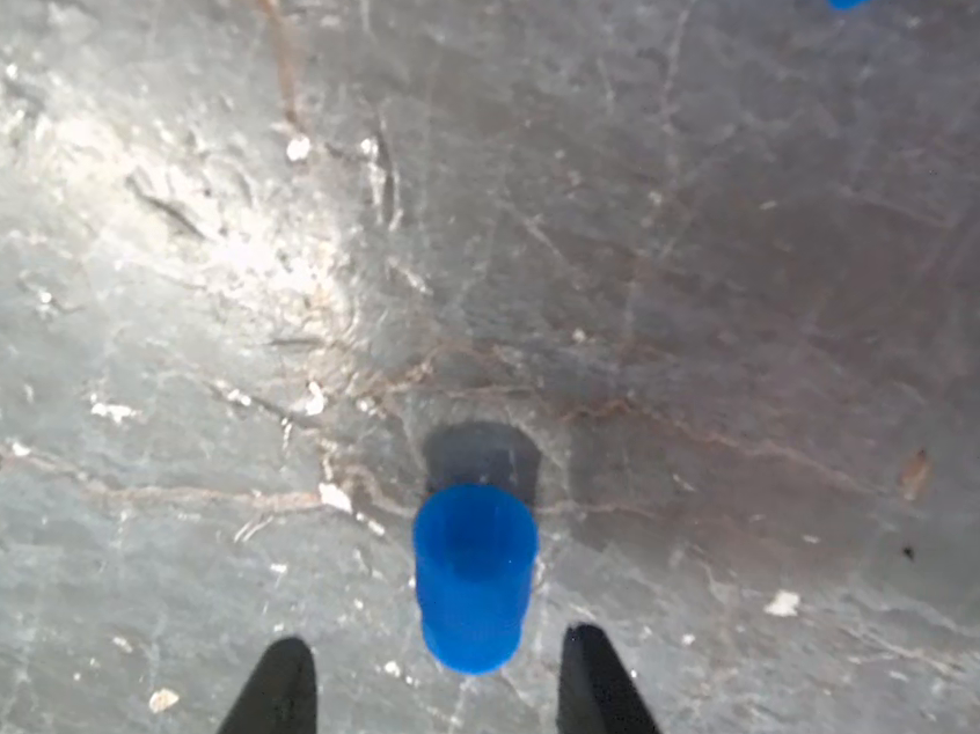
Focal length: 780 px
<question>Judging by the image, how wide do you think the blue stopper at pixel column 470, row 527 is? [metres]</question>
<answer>0.015</answer>
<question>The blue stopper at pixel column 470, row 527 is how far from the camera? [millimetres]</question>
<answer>102</answer>
